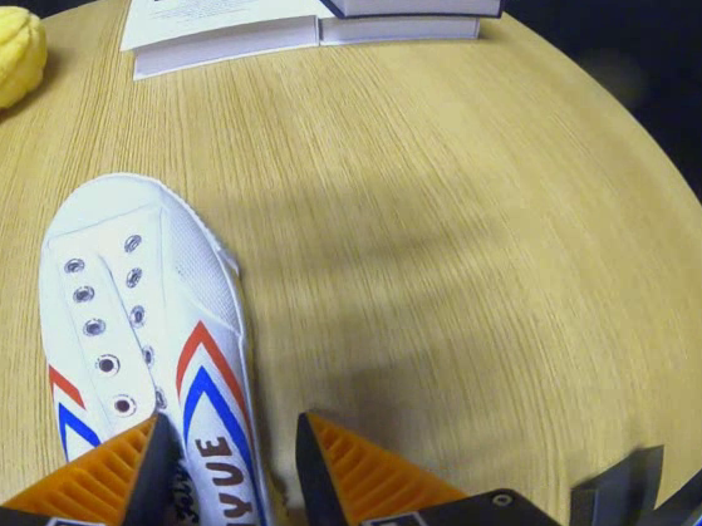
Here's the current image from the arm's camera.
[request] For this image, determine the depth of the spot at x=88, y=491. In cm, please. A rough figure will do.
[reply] The camera is 8 cm from the spot at x=88, y=491.
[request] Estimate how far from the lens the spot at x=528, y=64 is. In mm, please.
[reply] Roughly 326 mm from the viewpoint.
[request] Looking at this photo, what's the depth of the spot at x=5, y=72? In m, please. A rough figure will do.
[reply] The depth is 0.21 m.
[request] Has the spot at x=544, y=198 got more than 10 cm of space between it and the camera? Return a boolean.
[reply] true
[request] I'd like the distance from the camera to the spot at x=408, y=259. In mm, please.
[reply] Looks like 208 mm.
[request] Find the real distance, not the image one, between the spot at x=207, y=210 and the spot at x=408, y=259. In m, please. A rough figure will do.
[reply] Around 0.11 m, point to point.
